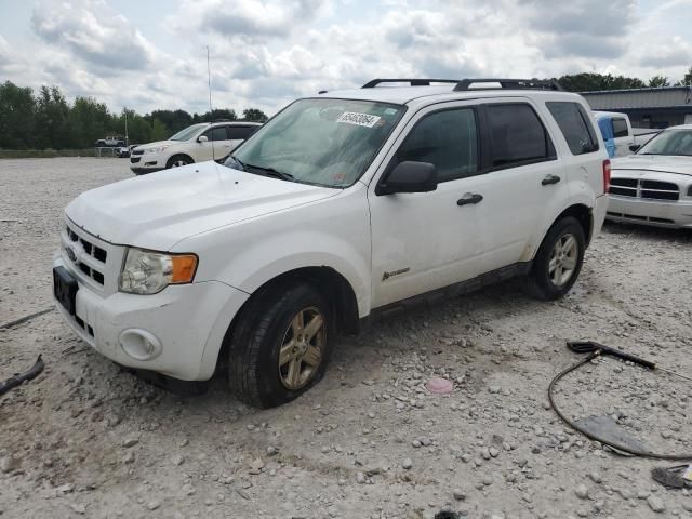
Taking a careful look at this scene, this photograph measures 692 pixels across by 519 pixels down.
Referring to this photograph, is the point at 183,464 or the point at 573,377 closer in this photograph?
the point at 183,464

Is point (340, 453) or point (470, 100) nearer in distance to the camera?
point (340, 453)

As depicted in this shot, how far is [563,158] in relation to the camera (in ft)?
16.6

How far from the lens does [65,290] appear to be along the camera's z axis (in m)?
3.32

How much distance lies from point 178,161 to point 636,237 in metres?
11.2

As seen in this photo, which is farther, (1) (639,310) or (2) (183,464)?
(1) (639,310)

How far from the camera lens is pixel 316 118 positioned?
14.1 ft

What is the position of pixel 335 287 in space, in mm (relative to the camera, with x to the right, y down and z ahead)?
(-64, 172, 3635)

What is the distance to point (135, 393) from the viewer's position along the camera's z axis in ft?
11.6

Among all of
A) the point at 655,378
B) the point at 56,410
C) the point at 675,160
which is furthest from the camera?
the point at 675,160

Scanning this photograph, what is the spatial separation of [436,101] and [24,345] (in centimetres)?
341

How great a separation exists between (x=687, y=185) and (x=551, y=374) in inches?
208

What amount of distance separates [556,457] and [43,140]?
89337mm

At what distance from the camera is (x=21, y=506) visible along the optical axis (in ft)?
8.57

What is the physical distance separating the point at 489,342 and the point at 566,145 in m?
1.95

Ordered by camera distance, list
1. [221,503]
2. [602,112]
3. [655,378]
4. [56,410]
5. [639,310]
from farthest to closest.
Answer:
[602,112] → [639,310] → [655,378] → [56,410] → [221,503]

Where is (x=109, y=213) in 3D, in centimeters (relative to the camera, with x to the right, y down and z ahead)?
(-131, -26, 324)

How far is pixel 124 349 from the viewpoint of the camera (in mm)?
2939

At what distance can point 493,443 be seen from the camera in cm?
318

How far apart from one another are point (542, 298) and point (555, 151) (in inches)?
52.1

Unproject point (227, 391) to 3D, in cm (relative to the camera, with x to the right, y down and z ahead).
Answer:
(-73, 82, 360)

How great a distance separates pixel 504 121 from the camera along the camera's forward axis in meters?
4.61

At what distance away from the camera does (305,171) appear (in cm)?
381
